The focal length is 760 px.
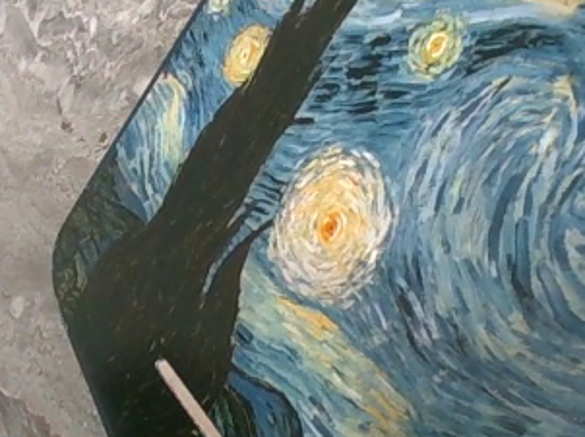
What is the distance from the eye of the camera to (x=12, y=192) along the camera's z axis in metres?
0.35

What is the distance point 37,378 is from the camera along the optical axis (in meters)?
0.30

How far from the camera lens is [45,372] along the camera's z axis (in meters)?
0.30

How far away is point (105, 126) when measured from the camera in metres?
0.31

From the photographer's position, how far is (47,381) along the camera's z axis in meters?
0.29

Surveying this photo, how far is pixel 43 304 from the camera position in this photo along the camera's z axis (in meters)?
0.31

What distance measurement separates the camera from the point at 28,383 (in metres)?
0.30
